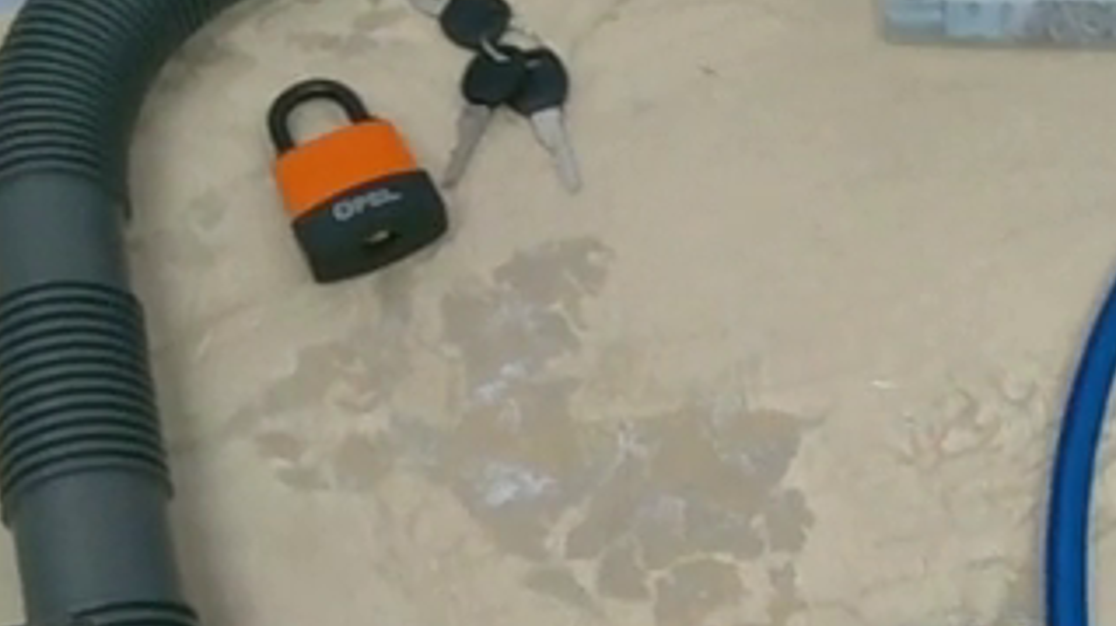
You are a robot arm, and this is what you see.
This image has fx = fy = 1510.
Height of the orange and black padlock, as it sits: 2.5 centimetres
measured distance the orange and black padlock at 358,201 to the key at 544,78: 8.7 centimetres
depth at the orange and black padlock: 46.3 centimetres
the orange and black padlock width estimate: 4.1 centimetres
